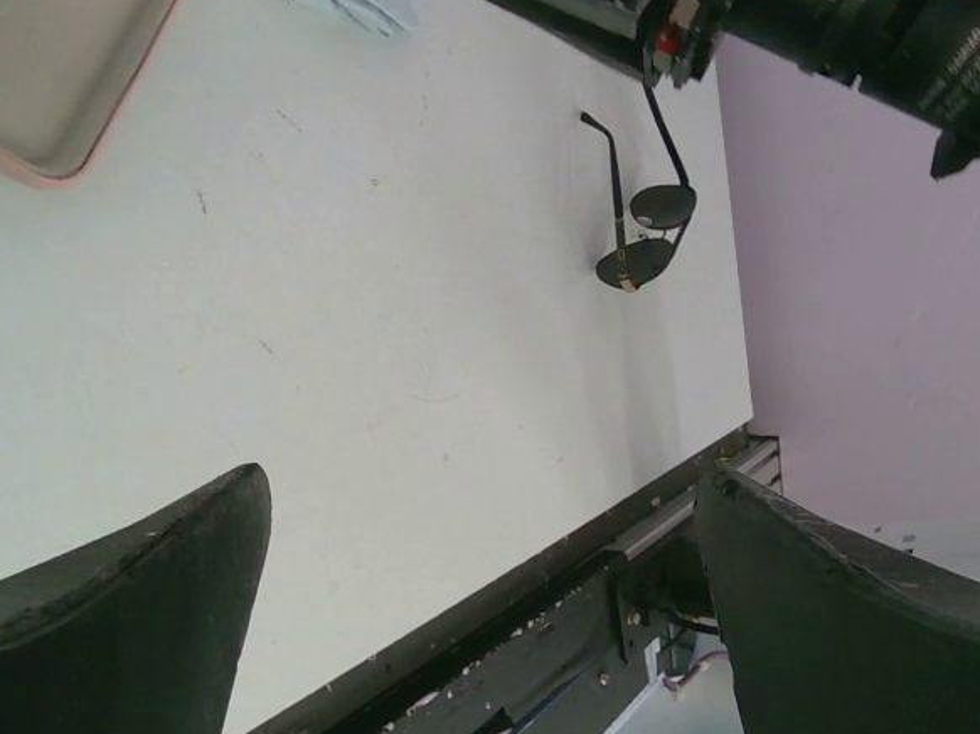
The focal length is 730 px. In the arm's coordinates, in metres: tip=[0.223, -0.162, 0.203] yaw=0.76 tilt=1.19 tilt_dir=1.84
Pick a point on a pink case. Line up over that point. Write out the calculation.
Pink case: at (0, 61)
Going straight down, the gripper lands at: (91, 466)
Gap right in the image ≈ -0.039 m
Gap up in the image ≈ 0.145 m
Image right, in the arm's axes = (cos(yaw), sin(yaw)) = (cos(0.76), sin(0.76)) = (0.725, 0.689)
Image up, in the arm's axes = (-sin(yaw), cos(yaw)) = (-0.689, 0.725)
Move = gap right * image right + gap up * image up = -0.039 * (0.725, 0.689) + 0.145 * (-0.689, 0.725) = (-0.128, 0.078) m
Target = tip + move = (0.223, -0.162) + (-0.128, 0.078) = (0.095, -0.084) m
Length of the move = sqrt((-0.128)^2 + 0.078^2) = 0.150 m
Lined up already (within 0.02 m)? 0.150 >= 0.02, so no
